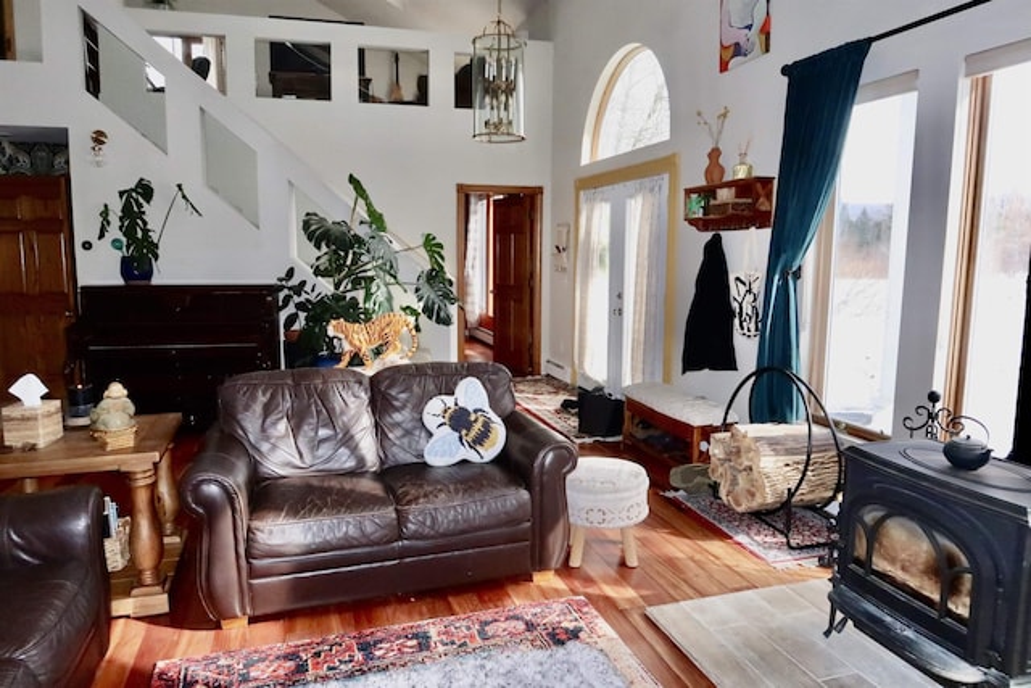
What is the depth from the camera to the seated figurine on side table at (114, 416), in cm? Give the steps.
Edge pixels: (110, 382), (116, 450)
Physical size across the line of sight ≈ 26.5 cm
Size in pixels = √((116 − 110)² + (450 − 382)²) = 68 px
Focal length ≈ 720 px
Distance from the camera = focal length × physical size ÷ size in pixels = 720 × 26.5 ÷ 68 = 280.6 cm
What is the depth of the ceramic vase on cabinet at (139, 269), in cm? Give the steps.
Edge pixels: (119, 269), (154, 269)
Physical size across the line of sight ≈ 26.8 cm
Size in pixels = 154 − 119 = 35 px
Distance from the camera = focal length × physical size ÷ size in pixels = 720 × 26.8 ÷ 35 = 551.3 cm
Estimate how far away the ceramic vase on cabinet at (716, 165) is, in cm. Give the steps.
Edge pixels: (718, 146), (712, 184)
Physical size across the line of sight ≈ 24.7 cm
Size in pixels = √((718 − 712)² + (184 − 146)²) = 38 px
Distance from the camera = focal length × physical size ÷ size in pixels = 720 × 24.7 ÷ 38 = 468.0 cm
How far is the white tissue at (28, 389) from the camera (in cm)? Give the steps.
Edge pixels: (14, 382), (41, 404)
Physical size across the line of sight ≈ 13.7 cm
Size in pixels = √((41 − 14)² + (404 − 382)²) = 35 px
Distance from the camera = focal length × physical size ÷ size in pixels = 720 × 13.7 ÷ 35 = 281.8 cm
